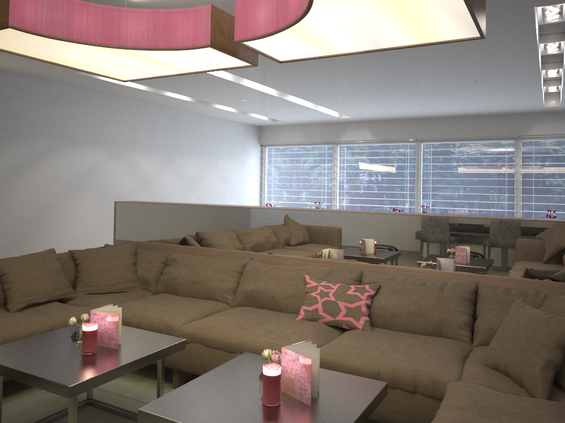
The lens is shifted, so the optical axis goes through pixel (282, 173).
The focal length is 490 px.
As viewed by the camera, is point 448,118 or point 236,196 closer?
point 448,118

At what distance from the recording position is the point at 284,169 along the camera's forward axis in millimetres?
10945

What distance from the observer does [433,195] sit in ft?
30.7

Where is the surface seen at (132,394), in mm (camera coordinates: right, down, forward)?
(-831, 1223, 2695)

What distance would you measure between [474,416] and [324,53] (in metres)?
1.87

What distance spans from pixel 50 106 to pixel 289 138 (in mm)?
5339

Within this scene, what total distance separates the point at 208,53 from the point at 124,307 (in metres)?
1.63

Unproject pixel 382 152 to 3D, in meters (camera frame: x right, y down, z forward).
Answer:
(2.03, -0.41, 9.86)

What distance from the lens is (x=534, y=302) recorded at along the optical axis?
2.36 meters

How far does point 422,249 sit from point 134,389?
184 cm

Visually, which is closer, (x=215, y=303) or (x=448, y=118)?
(x=215, y=303)

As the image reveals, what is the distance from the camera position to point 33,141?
626 cm

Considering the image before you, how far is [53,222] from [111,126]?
1675 mm

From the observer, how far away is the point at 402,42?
2.46m

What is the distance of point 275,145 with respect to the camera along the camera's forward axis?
36.1 ft

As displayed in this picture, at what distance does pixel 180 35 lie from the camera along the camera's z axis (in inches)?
104

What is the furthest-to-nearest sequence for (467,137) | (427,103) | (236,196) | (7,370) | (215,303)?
(236,196) → (467,137) → (427,103) → (215,303) → (7,370)

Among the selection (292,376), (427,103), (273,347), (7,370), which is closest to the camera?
(292,376)

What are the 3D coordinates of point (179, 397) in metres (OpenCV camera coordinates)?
(-0.37, 0.79, 1.73)

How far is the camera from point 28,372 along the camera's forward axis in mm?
1930

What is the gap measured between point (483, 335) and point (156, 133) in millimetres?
6744

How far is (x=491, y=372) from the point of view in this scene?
80.6 inches

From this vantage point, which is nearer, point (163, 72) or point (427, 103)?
point (163, 72)
